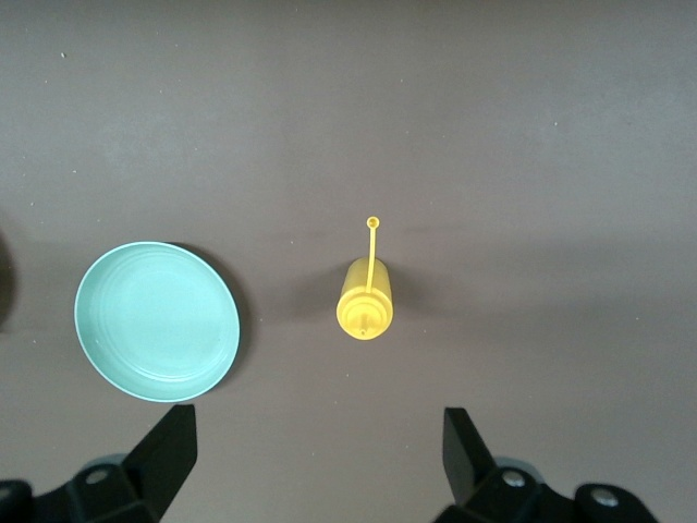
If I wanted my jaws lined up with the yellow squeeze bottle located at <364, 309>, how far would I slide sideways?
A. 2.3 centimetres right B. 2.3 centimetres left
A. 2.3 centimetres right
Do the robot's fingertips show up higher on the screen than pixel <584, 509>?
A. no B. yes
B. yes
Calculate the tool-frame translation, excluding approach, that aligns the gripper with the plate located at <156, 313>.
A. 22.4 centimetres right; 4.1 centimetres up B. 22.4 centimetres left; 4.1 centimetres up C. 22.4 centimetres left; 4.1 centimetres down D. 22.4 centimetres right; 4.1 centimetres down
C. 22.4 centimetres left; 4.1 centimetres down
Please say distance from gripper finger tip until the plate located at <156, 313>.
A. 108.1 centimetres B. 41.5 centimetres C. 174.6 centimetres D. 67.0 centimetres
B. 41.5 centimetres
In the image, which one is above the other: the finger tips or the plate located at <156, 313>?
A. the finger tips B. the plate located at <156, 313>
B. the plate located at <156, 313>
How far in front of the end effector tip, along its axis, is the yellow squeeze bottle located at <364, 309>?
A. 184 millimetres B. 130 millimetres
A. 184 millimetres
